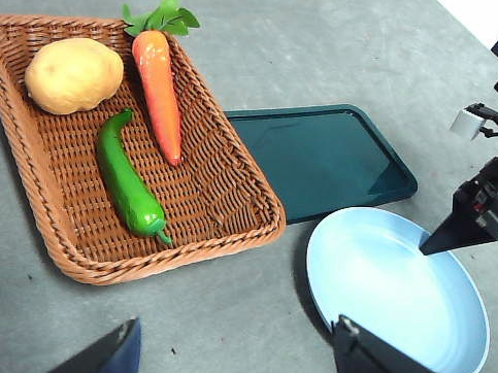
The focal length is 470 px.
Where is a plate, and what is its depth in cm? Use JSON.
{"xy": [396, 289], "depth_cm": 48.2}
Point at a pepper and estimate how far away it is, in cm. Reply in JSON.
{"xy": [127, 179], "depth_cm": 39.0}
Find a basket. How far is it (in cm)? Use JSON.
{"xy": [241, 165], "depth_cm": 43.0}
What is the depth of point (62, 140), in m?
0.426
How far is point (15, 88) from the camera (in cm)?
42.8
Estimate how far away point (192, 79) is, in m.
0.470
